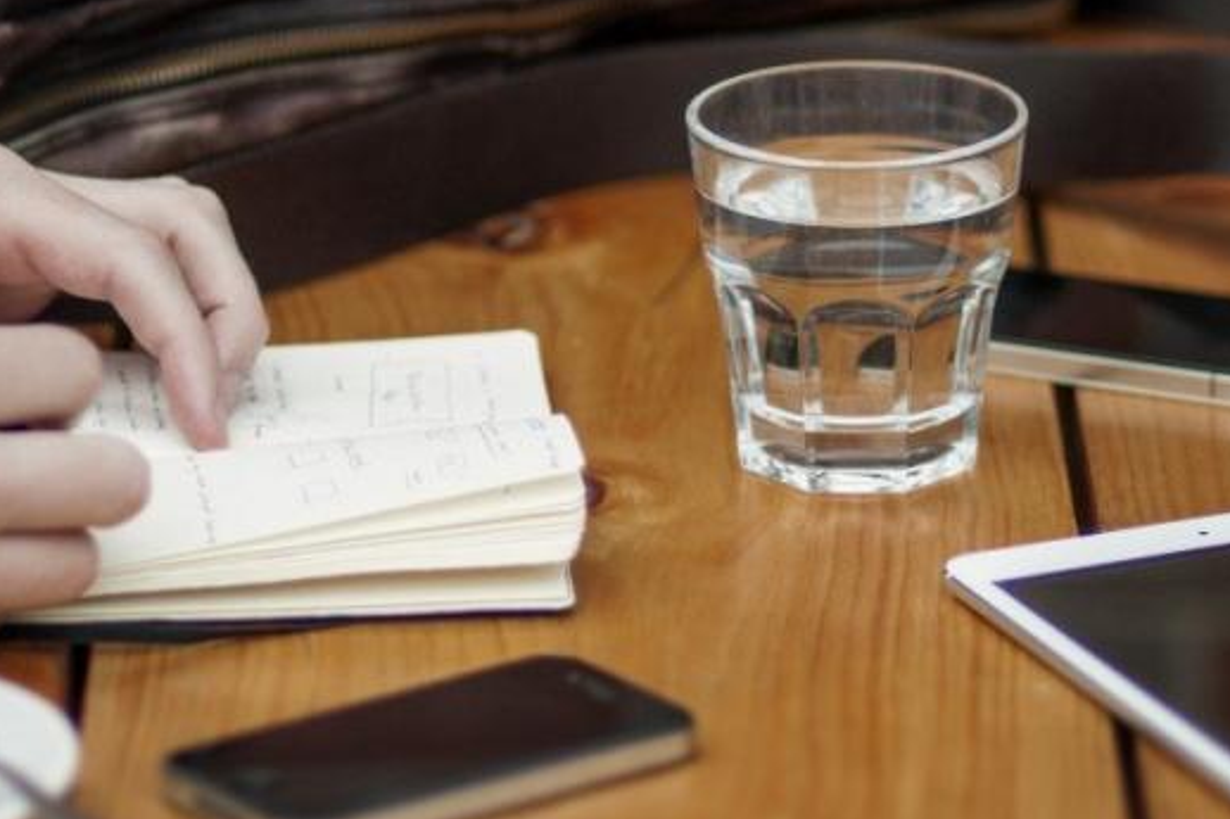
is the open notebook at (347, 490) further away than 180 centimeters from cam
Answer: No.
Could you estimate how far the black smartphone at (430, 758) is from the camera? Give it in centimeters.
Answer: Around 98.9 centimeters.
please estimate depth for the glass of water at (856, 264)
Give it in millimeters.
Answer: Estimated at 1143 millimeters.
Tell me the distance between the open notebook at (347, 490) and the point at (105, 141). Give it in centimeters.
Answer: About 24.5 centimeters apart.
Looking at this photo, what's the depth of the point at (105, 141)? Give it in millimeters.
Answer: The camera is 1301 millimeters from the point at (105, 141).
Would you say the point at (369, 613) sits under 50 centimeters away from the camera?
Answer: No.
